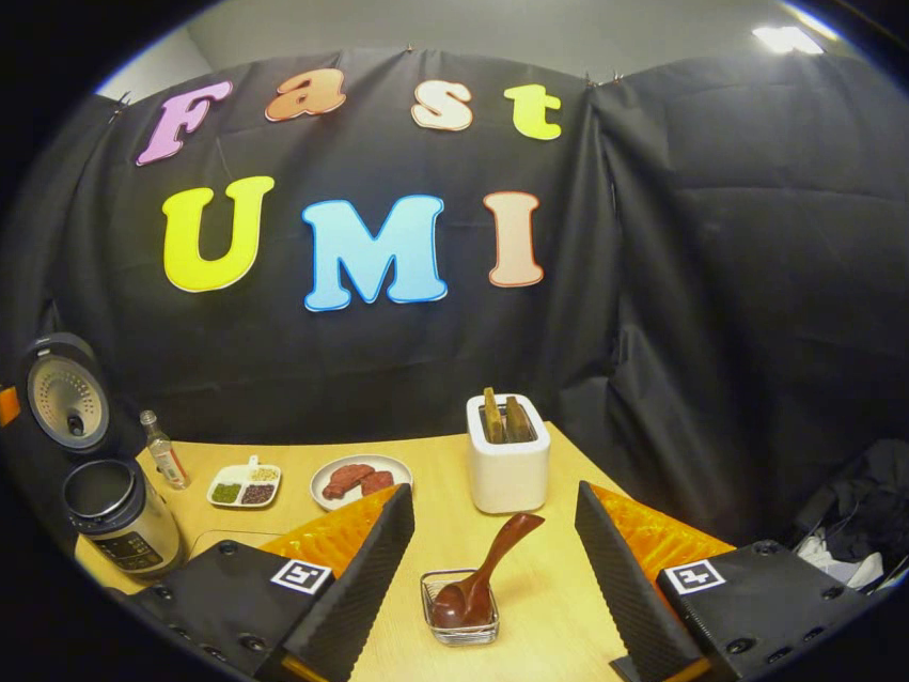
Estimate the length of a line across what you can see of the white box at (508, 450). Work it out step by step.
Actual size ≈ 11.9 cm
Opposite edges: (469, 452), (549, 448)
Apparent size = √((549 − 469)² + (452 − 448)²) = 80 px
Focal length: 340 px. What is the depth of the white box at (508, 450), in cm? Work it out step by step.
Depth = focal length × actual size / apparent size = 340 × 11.9 / 80 = 50.6 cm
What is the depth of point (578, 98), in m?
0.981
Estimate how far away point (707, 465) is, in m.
0.760
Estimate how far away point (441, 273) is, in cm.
87.1
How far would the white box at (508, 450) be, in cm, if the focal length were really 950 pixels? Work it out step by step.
Depth = focal length × actual size / apparent size = 950 × 11.9 / 80 = 141.3 cm
